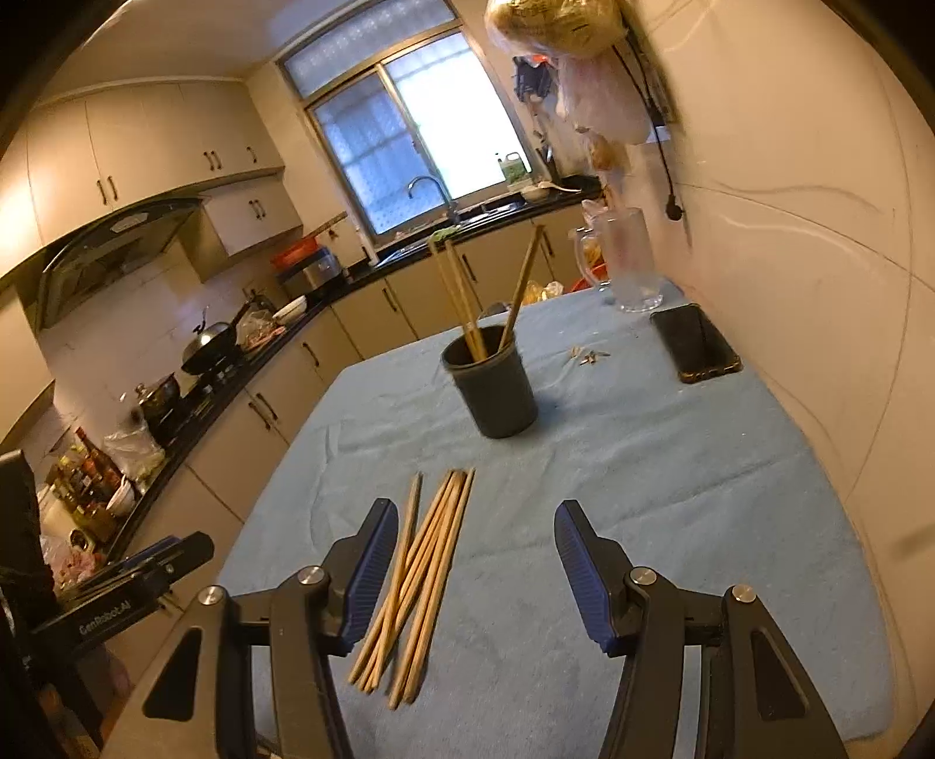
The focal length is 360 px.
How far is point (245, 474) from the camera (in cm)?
105.8
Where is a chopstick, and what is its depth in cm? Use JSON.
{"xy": [387, 628], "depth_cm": 24.7}
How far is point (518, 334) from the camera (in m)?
0.579
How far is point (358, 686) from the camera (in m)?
0.211
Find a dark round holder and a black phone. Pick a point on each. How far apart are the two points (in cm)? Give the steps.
Dark round holder: at (495, 388), depth ~ 35.6 cm
Black phone: at (699, 351), depth ~ 35.4 cm
Difference in the image plane ~ 24.5 cm
Depth difference = 35.6 - 35.4 = 0.2 cm
Straight-line distance = sqrt(difference in the image plane**2 + depth difference**2) = sqrt(24.5**2 + 0.2**2) = 24.5 cm
